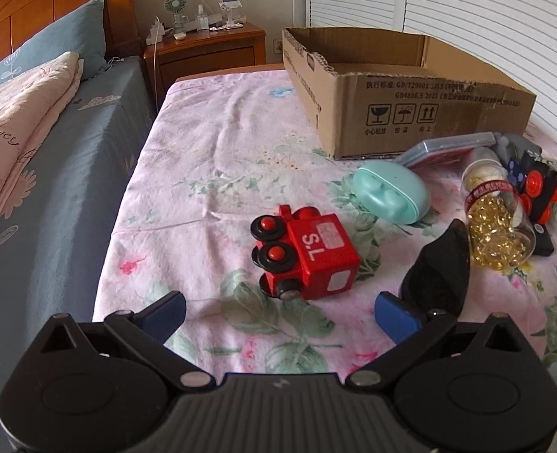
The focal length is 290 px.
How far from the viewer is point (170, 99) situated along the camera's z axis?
349 mm

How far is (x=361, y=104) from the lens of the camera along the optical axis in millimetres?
196

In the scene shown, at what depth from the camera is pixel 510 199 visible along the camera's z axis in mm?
142

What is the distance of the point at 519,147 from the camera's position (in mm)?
190

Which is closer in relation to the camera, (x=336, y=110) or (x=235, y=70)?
(x=336, y=110)

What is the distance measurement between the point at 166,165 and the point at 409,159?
20.3cm

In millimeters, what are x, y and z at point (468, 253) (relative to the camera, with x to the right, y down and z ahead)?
(121, 17, 155)

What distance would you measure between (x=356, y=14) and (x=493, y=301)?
1.132 metres

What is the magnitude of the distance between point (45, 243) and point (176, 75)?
0.897 meters

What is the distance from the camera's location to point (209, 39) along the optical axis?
89.9cm

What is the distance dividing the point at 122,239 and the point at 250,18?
1.472 meters

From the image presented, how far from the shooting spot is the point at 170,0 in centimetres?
88.4

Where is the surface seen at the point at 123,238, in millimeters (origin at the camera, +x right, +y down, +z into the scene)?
(-114, 9, 192)

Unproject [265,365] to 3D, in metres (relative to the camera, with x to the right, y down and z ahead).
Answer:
(-0.006, 0.069, 0.132)

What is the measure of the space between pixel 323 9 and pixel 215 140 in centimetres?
125.2

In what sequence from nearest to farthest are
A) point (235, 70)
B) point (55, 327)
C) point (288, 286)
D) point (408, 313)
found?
1. point (55, 327)
2. point (408, 313)
3. point (288, 286)
4. point (235, 70)

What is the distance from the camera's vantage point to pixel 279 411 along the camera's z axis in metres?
0.047

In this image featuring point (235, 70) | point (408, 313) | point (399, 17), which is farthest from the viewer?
point (399, 17)

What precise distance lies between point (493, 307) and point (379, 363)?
133 mm

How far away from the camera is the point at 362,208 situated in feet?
0.658

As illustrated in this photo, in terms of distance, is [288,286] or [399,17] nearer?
[288,286]

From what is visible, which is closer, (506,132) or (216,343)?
(216,343)

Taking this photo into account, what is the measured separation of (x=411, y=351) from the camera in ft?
0.224
